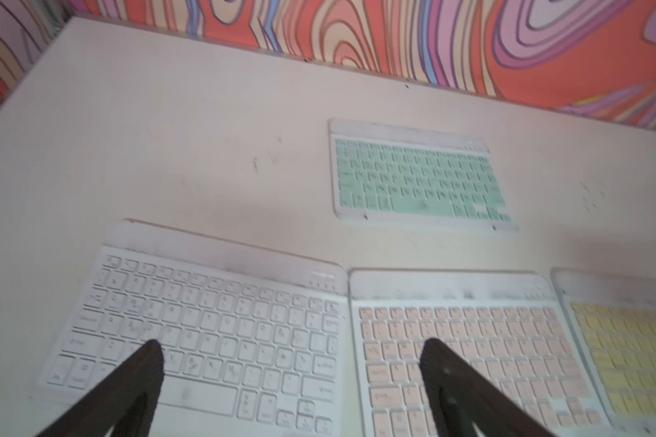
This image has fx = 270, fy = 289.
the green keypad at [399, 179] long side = 232 millimeters
